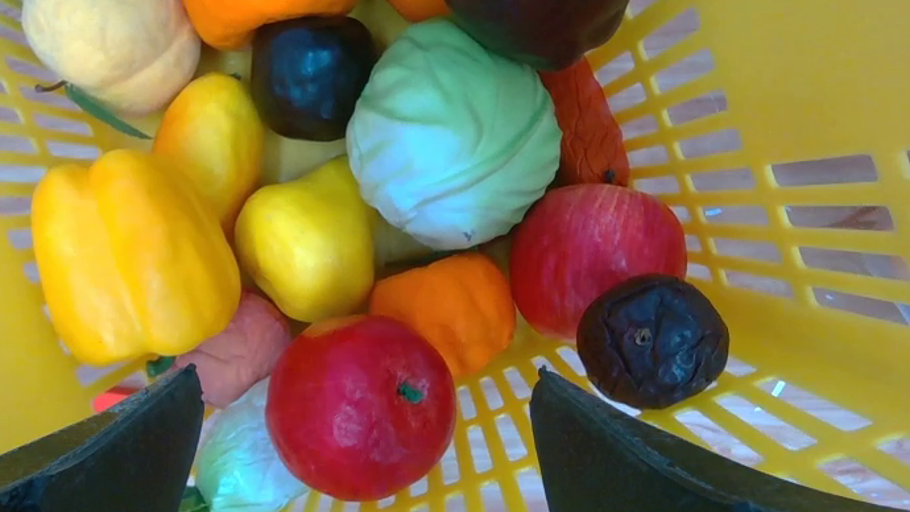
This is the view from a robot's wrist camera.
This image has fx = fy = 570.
- whats the distance to the yellow pepper located at (133, 255) from the gripper fingers
(a) 6.4 cm
(b) 11.4 cm
- b
- Does the dark eggplant located at (313, 50) appear on the left or right relative to the tool tip?
(a) right
(b) left
- b
